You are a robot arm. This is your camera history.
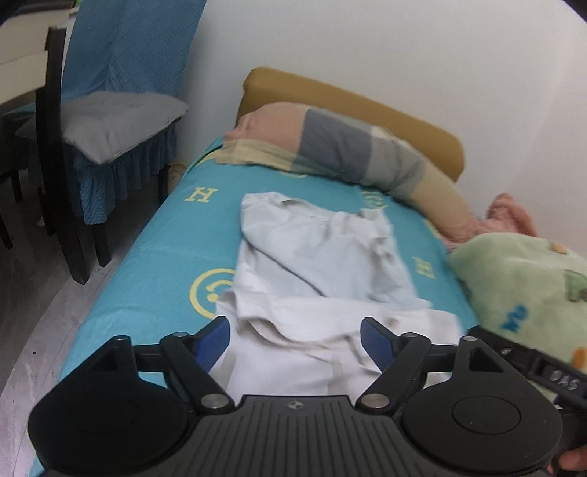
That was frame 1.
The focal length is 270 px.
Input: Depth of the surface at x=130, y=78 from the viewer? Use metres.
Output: 0.657 m
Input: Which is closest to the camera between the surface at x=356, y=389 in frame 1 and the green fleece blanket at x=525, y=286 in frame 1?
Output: the surface at x=356, y=389 in frame 1
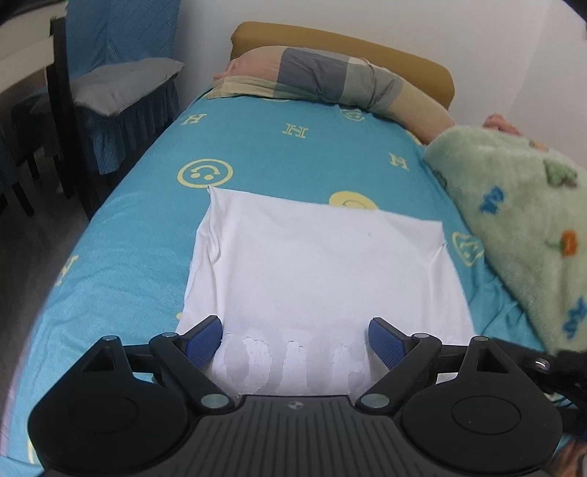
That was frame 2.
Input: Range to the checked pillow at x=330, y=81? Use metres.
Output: 0.564 m
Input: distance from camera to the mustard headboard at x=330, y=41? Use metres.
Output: 0.730 m
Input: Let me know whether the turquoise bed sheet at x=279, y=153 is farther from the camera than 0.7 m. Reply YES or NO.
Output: NO
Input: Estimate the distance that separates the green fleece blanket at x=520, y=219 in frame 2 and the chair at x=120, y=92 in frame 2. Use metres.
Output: 0.939 m
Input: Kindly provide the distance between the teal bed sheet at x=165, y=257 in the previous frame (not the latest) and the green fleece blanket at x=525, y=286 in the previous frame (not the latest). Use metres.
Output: 0.545 m
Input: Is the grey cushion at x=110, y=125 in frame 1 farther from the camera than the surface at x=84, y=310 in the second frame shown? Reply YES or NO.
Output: YES
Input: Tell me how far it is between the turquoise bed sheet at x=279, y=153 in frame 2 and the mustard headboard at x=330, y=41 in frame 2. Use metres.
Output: 0.683 m
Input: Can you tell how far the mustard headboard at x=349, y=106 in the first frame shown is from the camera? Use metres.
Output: 0.781 m
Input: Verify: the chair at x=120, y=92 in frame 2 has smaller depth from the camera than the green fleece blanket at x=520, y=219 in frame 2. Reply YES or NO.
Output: NO
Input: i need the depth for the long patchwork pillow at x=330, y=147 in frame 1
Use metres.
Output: 0.557 m
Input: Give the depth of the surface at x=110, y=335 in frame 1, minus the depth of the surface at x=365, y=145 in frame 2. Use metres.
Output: -0.272 m
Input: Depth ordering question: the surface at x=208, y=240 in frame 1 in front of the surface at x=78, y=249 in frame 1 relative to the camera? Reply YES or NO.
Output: YES
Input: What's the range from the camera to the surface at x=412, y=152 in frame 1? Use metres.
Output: 0.608 m
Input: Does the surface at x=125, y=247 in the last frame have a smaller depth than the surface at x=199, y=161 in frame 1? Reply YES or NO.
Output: YES
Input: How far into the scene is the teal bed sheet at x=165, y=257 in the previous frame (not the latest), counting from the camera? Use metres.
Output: 0.312 m
